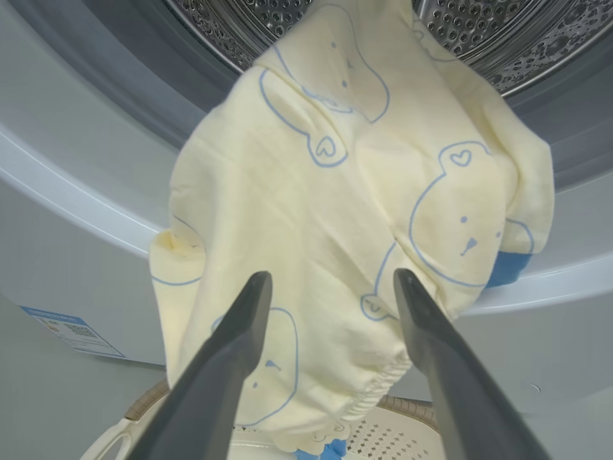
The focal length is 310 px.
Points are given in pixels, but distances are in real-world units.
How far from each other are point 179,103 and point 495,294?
22.1 centimetres

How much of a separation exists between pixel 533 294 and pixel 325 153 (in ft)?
0.55

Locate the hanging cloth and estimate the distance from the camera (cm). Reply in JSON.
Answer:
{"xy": [352, 224], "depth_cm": 13.6}

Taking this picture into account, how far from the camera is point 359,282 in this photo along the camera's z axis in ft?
0.47

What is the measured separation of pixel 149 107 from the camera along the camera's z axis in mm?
161

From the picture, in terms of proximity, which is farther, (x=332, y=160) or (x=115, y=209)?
(x=115, y=209)

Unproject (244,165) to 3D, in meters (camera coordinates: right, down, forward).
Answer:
(-0.027, -0.028, 0.138)

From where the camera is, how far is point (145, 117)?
0.541ft

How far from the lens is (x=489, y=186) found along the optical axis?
0.14 m

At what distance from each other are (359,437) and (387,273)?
26.1 centimetres

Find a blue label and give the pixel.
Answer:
(72, 329)

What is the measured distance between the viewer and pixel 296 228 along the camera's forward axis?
14.1cm

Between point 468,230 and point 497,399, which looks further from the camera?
point 468,230

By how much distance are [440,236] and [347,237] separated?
0.05m

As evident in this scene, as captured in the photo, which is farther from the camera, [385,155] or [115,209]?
[115,209]

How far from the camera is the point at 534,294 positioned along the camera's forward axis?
0.630ft

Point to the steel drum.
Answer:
(493, 32)

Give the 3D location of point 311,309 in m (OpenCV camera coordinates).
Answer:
(0.003, 0.038, 0.150)

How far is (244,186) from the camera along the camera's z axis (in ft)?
0.45

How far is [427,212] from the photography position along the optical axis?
0.14 metres
